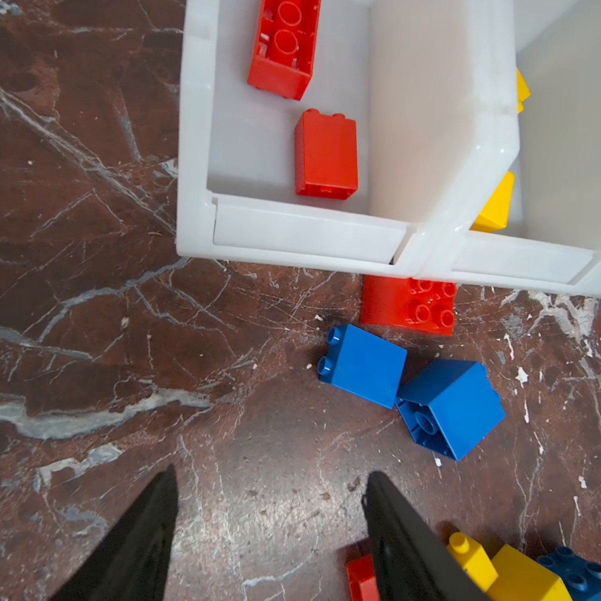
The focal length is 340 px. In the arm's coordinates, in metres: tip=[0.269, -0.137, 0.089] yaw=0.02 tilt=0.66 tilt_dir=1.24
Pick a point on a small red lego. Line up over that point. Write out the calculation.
Small red lego: at (410, 303)
Going straight down, the gripper lands at: (225, 429)
Gap right in the image ≈ 0.098 m
Gap up in the image ≈ 0.061 m
Image right, in the arm's axes = (cos(yaw), sin(yaw)) = (cos(0.02), sin(0.02)) = (1.000, 0.020)
Image up, in the arm's axes = (-sin(yaw), cos(yaw)) = (-0.020, 1.000)
Move = gap right × image right + gap up × image up = 0.098 × (1.000, 0.020) + 0.061 × (-0.020, 1.000) = (0.097, 0.063) m
Target = tip + move = (0.269, -0.137) + (0.097, 0.063) = (0.366, -0.074) m
Length of the move = √(0.097² + 0.063²) = 0.116 m
Lined up already (within 0.02 m)? 0.116 ≥ 0.02, so no
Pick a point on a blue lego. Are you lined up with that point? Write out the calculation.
Blue lego: at (364, 361)
Going straight down, the gripper lands at: (225, 429)
Gap right in the image ≈ 0.071 m
Gap up in the image ≈ 0.032 m
Image right, in the arm's axes = (cos(yaw), sin(yaw)) = (cos(0.02), sin(0.02)) = (1.000, 0.020)
Image up, in the arm's axes = (-sin(yaw), cos(yaw)) = (-0.020, 1.000)
Move = gap right × image right + gap up × image up = 0.071 × (1.000, 0.020) + 0.032 × (-0.020, 1.000) = (0.070, 0.033) m
Target = tip + move = (0.269, -0.137) + (0.070, 0.033) = (0.339, -0.104) m
Length of the move = √(0.070² + 0.033²) = 0.077 m
Lined up (within 0.02 m)? 0.077 ≥ 0.02, so no
